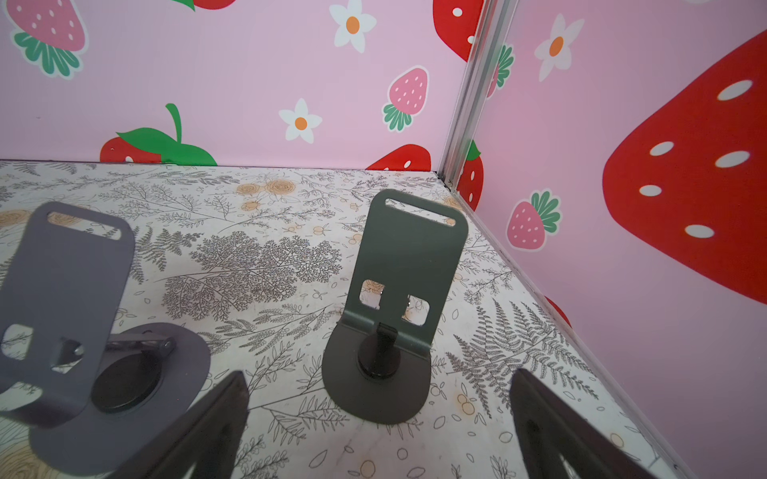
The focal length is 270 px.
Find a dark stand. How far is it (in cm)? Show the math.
Position in the image: (408, 266)
Opposite edges: (362, 418), (427, 200)
Apparent size = √((427 − 362)² + (418 − 200)²) = 227 px
Physical size ≈ 14.1 cm
Distance from the camera = focal length × physical size ÷ apparent size = 270 × 14.1 ÷ 227 = 16.8 cm
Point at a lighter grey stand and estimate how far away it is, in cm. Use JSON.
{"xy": [66, 298], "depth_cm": 11.8}
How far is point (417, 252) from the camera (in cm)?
15.6
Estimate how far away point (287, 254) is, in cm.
28.0
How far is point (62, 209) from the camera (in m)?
0.126
